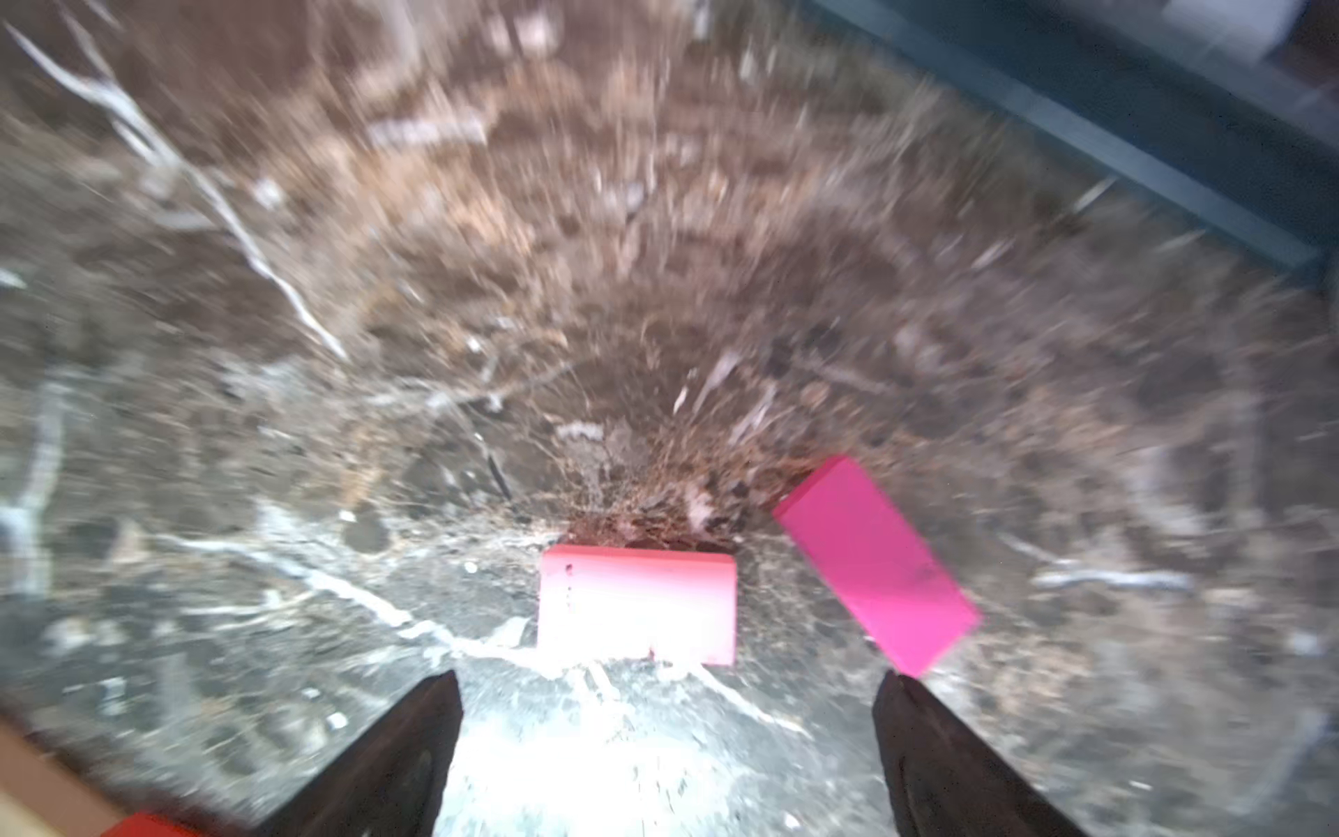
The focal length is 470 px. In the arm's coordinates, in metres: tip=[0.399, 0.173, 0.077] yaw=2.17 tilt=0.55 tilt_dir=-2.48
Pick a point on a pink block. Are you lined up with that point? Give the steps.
Pink block: at (637, 605)
Going straight down, the gripper lands at: (672, 624)
Offset right in the picture ≈ -0.011 m
Offset up in the picture ≈ 0.005 m
Picture right, in the arm's axes = (cos(yaw), sin(yaw)) = (cos(2.17), sin(2.17)) = (-0.564, 0.826)
Picture up, in the arm's axes = (-sin(yaw), cos(yaw)) = (-0.826, -0.564)
Move = offset right * picture right + offset up * picture up = -0.011 * (-0.564, 0.826) + 0.005 * (-0.826, -0.564) = (0.002, -0.012) m
New position = tip + move = (0.399, 0.173) + (0.002, -0.012) = (0.401, 0.161) m
Distance to move = sqrt(0.002^2 + (-0.012)^2) = 0.012 m
Lined up (within 0.02 m)? 0.012 < 0.02, so yes
